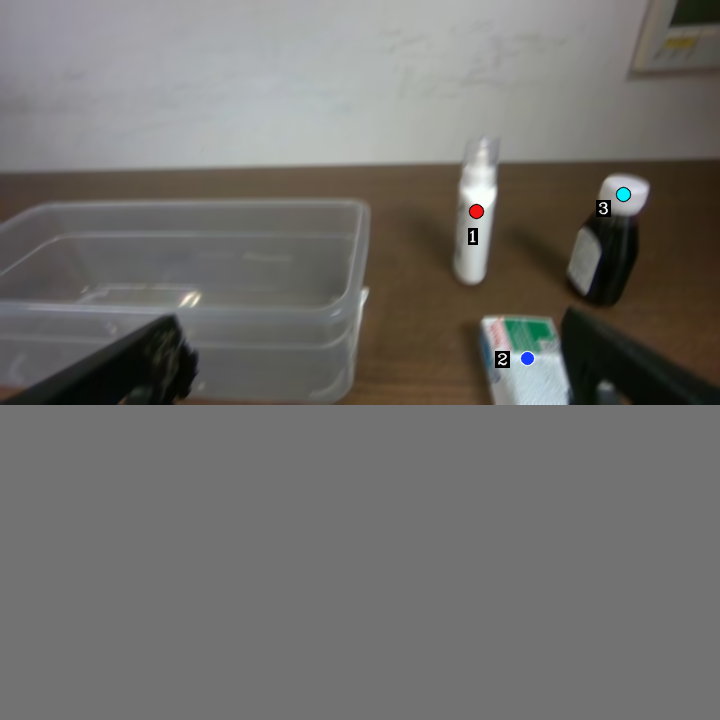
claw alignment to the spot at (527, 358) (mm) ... right: 113, then down: 125
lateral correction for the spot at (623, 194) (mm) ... right: 202
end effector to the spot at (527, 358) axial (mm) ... 106
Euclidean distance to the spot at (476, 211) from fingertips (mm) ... 240
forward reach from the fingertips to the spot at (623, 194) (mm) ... 182
